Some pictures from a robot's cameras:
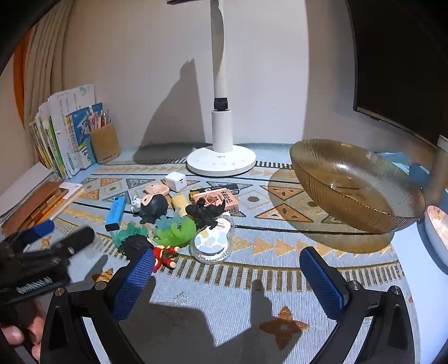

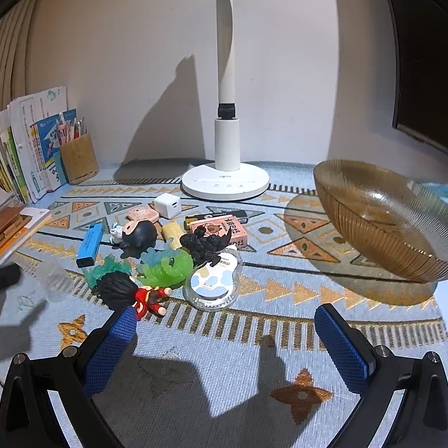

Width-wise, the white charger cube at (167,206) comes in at 0.04 m.
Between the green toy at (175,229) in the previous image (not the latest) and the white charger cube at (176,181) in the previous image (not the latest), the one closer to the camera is the green toy.
